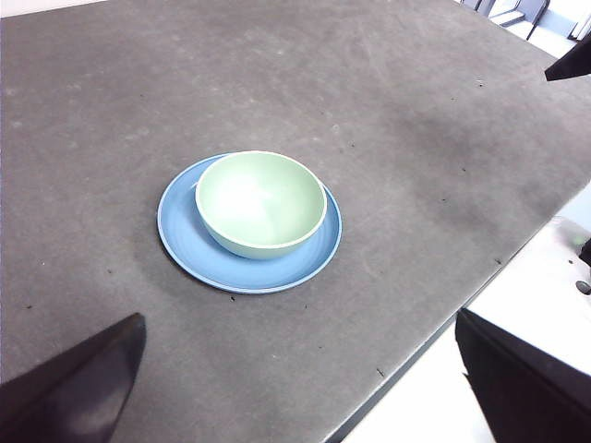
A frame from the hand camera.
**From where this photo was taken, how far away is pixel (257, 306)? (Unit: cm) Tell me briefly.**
Maybe 41.9 cm.

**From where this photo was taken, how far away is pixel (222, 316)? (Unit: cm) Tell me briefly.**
Maybe 40.7 cm.

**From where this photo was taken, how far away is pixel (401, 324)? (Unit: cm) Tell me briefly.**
Maybe 43.2 cm.

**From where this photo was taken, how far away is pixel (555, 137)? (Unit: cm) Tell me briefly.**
Maybe 70.8 cm.

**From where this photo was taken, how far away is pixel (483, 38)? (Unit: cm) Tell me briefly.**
Maybe 91.9 cm.

